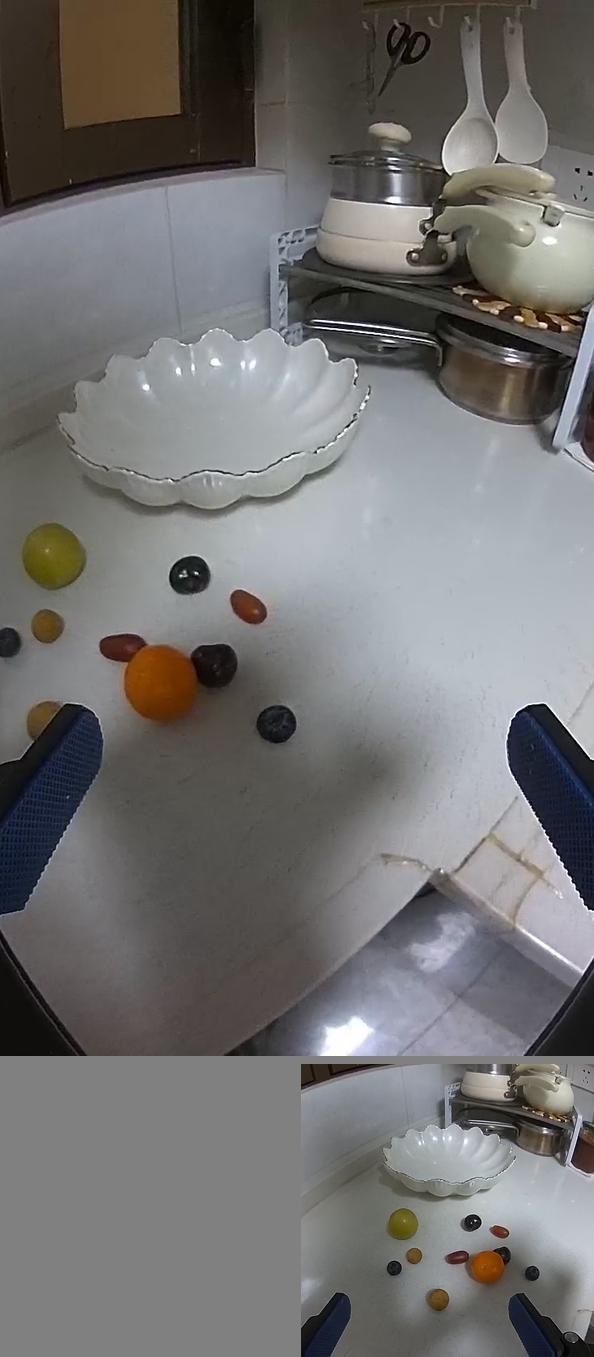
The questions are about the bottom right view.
The small tan fruit at (437, 1299) has a depth from the camera of 0.244 m.
The true width of the small tan fruit at (437, 1299) is 0.029 m.
